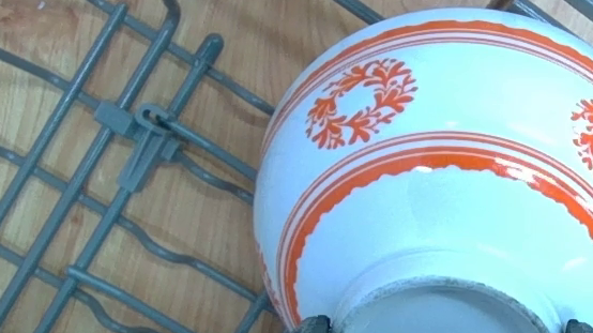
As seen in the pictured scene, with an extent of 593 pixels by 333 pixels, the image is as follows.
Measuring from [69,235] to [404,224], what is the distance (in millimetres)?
151

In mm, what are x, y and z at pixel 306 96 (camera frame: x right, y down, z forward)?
(3, -16, 172)

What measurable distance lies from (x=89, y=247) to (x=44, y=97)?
5.1 cm

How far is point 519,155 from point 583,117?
0.063 ft

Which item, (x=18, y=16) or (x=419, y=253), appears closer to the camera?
(x=419, y=253)

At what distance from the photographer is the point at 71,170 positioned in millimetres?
257

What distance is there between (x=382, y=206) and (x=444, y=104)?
0.025 metres

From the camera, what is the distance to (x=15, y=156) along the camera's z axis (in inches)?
10.11

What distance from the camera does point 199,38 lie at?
254mm

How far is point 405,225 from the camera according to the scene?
0.467 feet

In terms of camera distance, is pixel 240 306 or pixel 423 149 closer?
pixel 423 149

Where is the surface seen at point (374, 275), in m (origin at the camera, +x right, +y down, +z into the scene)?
(0.016, 0.022, 0.139)

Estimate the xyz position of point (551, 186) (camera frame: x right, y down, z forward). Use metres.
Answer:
(0.052, 0.004, 0.138)

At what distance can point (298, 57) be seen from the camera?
250mm

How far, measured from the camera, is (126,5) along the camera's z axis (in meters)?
0.254

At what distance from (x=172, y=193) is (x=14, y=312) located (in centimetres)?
6.8

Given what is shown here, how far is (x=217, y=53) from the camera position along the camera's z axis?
0.252 m

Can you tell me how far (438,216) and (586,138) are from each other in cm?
3.7

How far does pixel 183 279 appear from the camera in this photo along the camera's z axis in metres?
0.254

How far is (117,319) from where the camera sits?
0.840 feet

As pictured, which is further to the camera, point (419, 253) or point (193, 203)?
point (193, 203)
